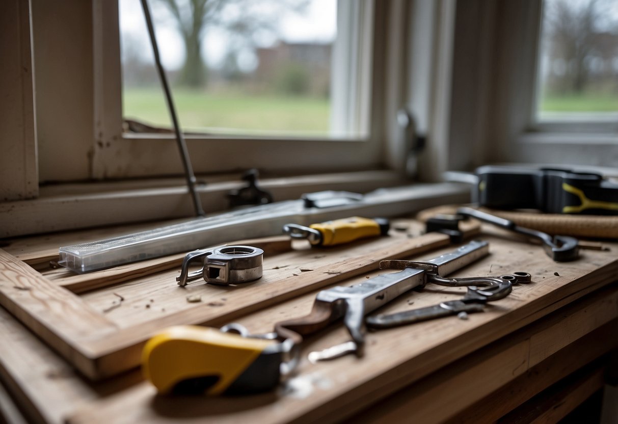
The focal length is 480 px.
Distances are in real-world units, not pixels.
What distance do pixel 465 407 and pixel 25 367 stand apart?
421 mm

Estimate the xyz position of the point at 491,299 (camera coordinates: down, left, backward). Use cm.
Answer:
(10, -21, -55)

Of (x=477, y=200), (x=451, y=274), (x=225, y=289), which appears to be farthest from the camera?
(x=477, y=200)

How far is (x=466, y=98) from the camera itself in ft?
4.44

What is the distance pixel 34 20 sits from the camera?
2.60ft

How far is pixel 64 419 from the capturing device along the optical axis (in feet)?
1.06

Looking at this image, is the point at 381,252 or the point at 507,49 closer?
the point at 381,252

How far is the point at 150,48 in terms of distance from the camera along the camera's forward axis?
3.35 ft

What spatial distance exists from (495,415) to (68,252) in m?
0.56

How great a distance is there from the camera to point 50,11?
2.65ft

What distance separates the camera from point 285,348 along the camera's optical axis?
375 mm

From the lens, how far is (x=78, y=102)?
2.82ft

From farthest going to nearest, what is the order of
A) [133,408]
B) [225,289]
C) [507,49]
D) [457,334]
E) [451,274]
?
[507,49] > [451,274] > [225,289] > [457,334] > [133,408]

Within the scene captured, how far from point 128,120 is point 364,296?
68cm

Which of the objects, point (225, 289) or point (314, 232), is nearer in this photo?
point (225, 289)

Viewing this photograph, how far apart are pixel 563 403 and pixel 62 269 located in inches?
28.3

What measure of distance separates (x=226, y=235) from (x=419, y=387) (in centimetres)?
41

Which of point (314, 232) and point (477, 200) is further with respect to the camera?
point (477, 200)

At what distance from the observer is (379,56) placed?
53.9 inches

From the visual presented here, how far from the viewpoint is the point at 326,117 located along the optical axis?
1402 millimetres

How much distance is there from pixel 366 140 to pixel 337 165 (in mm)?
134

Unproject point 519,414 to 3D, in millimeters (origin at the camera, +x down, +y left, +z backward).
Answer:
(272, -283, -640)

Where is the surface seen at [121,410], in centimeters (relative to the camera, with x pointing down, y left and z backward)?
(14, 13, -34)
